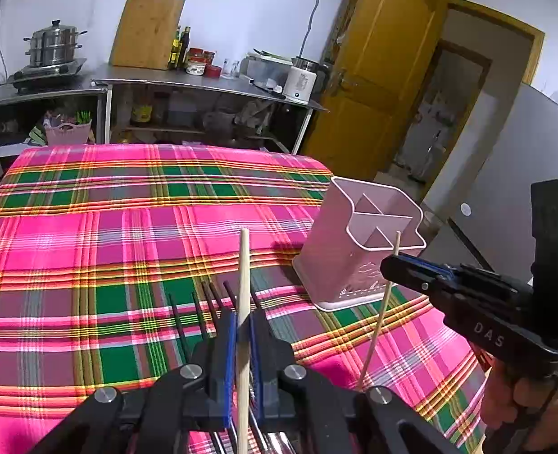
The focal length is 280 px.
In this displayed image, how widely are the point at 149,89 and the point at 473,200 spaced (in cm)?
167.0

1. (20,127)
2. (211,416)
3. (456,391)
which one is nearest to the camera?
(211,416)

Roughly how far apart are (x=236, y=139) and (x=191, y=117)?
0.29 metres

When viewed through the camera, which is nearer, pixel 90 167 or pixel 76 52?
pixel 90 167

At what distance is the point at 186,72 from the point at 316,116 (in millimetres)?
785

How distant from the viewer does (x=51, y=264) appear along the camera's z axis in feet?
0.80

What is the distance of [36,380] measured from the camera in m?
0.15

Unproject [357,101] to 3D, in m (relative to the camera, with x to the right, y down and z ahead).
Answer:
(0.517, -0.795, 1.587)

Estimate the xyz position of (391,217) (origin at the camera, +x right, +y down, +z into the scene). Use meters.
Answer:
(0.151, -0.014, 0.350)

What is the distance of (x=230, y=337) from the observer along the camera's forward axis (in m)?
0.10

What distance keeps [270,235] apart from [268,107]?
1462mm

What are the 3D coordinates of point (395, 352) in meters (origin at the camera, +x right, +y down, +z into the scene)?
(0.164, 0.167, 0.328)

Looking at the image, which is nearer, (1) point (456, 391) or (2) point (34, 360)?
(2) point (34, 360)

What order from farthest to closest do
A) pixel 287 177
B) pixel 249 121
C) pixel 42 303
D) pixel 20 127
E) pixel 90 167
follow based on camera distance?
1. pixel 249 121
2. pixel 20 127
3. pixel 287 177
4. pixel 90 167
5. pixel 42 303

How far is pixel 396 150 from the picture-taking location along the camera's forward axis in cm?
332.6

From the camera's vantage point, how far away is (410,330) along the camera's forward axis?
370 mm

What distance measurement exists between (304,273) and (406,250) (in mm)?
143

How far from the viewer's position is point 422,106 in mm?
3067

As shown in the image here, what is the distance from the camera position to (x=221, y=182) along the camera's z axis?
498 mm

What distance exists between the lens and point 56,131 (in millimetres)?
841

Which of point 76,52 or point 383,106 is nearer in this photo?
point 76,52

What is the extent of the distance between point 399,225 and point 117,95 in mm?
1410

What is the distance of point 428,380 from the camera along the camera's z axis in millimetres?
306
